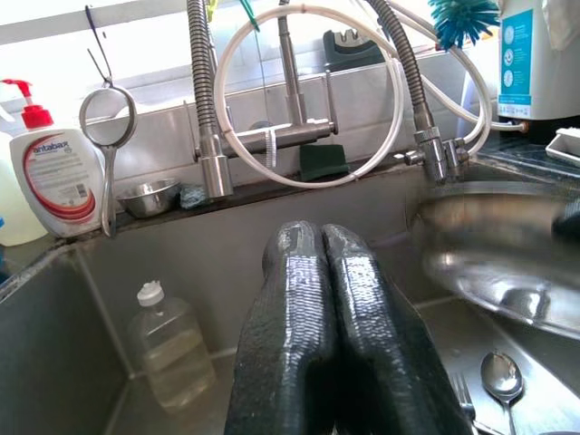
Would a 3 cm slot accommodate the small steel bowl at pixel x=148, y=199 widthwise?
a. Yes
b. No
b
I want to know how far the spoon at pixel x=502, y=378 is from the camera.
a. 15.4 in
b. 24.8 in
a
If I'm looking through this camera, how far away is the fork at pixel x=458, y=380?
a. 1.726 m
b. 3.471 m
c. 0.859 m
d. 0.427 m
d
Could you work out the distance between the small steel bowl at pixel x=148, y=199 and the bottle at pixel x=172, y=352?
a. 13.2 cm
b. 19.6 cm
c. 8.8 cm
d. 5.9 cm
b
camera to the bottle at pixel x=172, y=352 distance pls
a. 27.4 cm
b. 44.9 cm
b
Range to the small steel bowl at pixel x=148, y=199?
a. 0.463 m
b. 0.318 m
a
